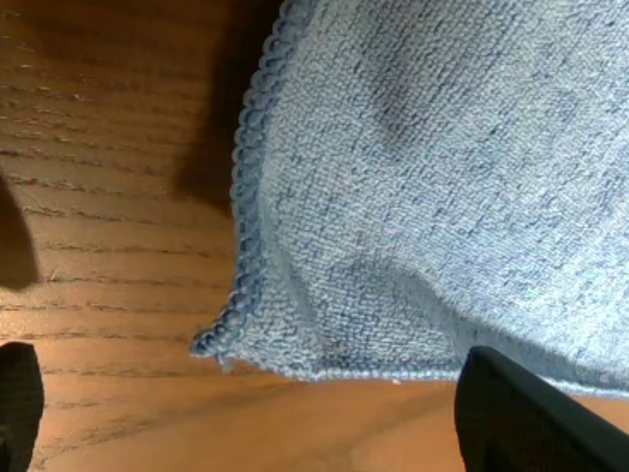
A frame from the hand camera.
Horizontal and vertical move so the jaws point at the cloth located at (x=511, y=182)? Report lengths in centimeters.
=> right: 7.0 cm, up: 0.8 cm
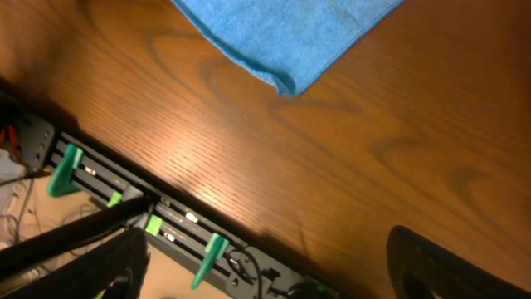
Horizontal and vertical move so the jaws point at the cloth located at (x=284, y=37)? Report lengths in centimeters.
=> right: 2.5 cm, up: 5.8 cm
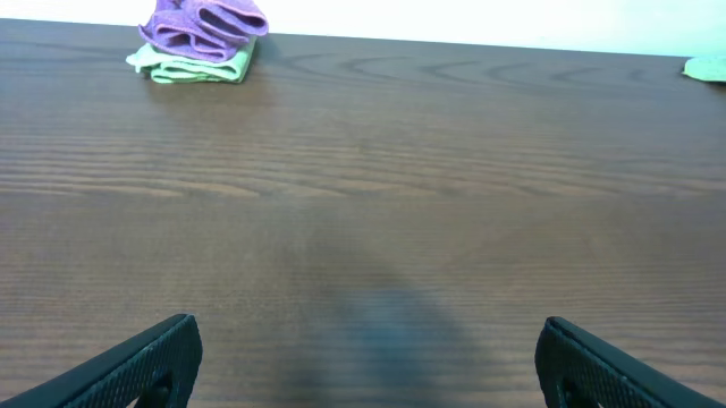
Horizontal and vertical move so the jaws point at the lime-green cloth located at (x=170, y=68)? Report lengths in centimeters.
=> left: 22.2 cm, up: 2.8 cm
